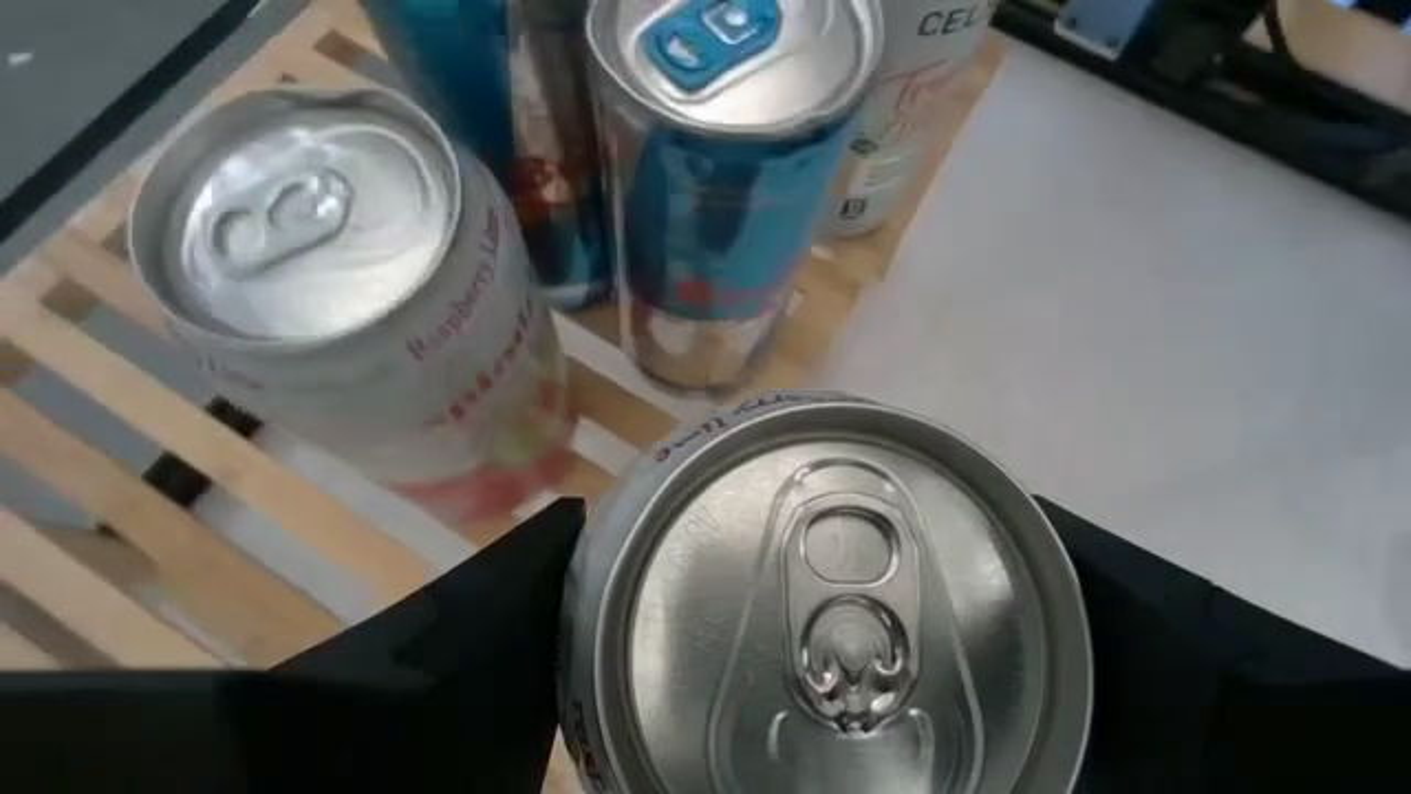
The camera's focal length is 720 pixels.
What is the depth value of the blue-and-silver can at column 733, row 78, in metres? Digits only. 0.12
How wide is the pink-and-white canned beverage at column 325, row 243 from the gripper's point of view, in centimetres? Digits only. 6
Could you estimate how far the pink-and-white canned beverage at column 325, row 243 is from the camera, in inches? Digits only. 5
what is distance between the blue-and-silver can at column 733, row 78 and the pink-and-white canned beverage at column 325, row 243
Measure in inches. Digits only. 3
